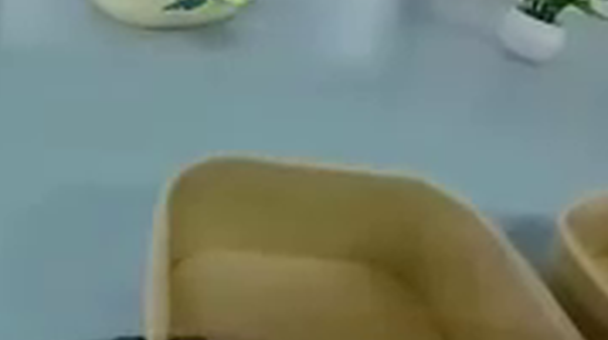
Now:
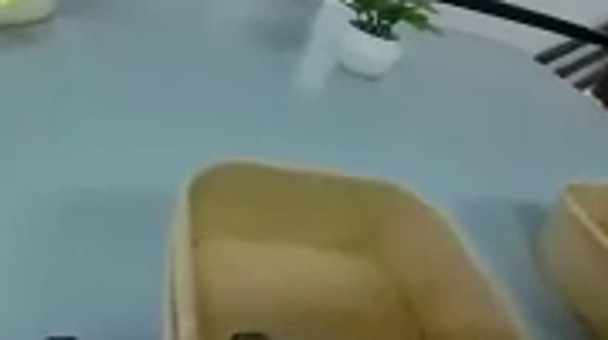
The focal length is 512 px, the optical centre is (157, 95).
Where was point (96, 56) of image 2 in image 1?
[307, 52]
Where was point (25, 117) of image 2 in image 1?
[294, 121]
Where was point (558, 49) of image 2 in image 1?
out of view
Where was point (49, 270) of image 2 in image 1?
hidden
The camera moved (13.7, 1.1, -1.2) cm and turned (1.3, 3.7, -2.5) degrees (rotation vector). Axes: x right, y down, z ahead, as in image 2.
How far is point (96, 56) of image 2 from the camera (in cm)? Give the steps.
Same point in image 1: (307, 52)
Lens distortion: small
Corrected for the turn = (307, 52) rotated by (-1.3, -3.7, 2.5) degrees = (273, 70)
Shift in x = 273 - 96 = 177 px
Pixels from centre = 273 - 157 = 116 px
Depth = (focal length * move right - pixels from centre * move ahead) / shift = (512 * 13.7 - 116 * (-1.2)) / 177 = (7014.4 - (-139.2)) / 177 = 7153.6 / 177 = 40.4 cm
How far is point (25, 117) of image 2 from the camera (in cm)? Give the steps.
Same point in image 1: (294, 121)
Lens distortion: small
Corrected for the turn = (294, 121) rotated by (-1.3, -3.7, 2.5) degrees = (258, 137)
Shift in x = 258 - 25 = 233 px
Pixels from centre = 258 - 157 = 101 px
Depth = (focal length * move right - pixels from centre * move ahead) / shift = (512 * 13.7 - 101 * (-1.2)) / 233 = (7014.4 - (-121.2)) / 233 = 7135.6 / 233 = 30.6 cm
